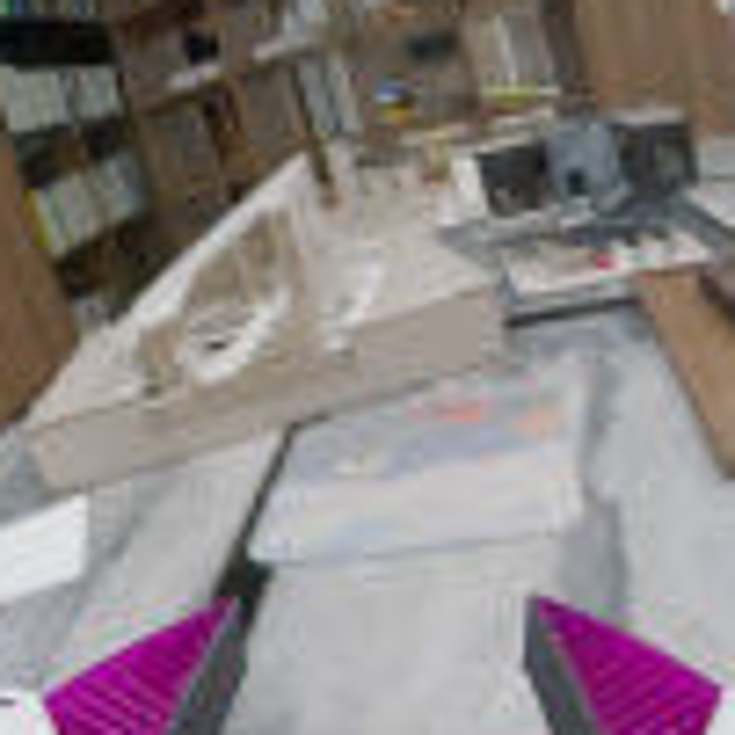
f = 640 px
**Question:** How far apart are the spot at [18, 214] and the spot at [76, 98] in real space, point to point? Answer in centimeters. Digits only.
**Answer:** 84.3

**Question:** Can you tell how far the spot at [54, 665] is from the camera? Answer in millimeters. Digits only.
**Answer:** 401

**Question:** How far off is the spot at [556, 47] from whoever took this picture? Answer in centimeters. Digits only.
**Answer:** 294.9

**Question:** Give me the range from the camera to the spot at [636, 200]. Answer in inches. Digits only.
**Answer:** 31.8

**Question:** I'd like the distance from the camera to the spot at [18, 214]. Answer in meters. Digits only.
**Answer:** 1.891

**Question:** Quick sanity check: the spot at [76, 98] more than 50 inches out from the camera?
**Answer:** Yes

